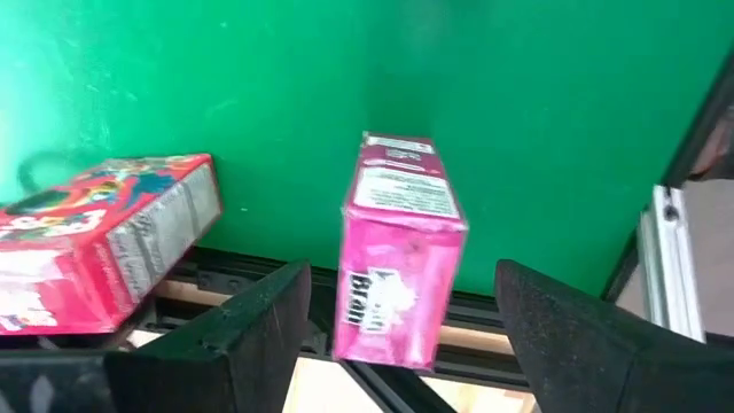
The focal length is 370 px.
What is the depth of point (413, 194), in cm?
14.3
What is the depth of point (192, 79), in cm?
22.6
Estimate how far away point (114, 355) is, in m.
0.036
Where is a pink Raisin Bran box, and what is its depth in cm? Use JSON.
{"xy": [406, 227], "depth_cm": 12.9}
